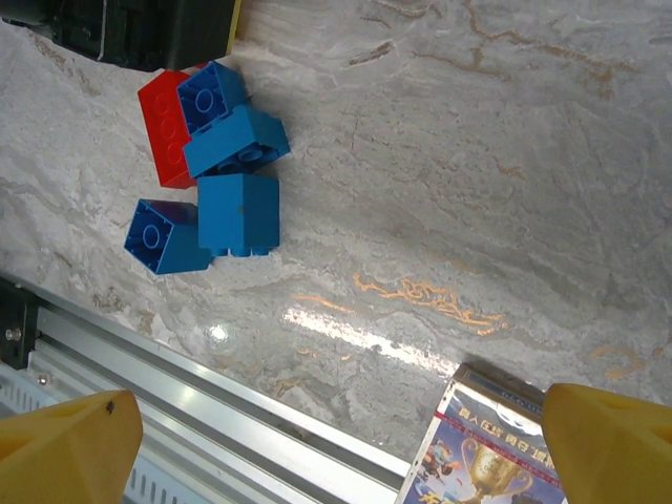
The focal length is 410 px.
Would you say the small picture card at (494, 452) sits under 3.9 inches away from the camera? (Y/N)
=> N
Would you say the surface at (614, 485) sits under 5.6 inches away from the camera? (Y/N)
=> Y
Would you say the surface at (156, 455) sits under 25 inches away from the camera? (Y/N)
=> Y
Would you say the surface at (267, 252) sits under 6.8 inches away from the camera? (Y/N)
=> N
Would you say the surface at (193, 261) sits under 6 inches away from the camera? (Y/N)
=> N
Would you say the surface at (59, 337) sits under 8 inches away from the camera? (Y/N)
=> N
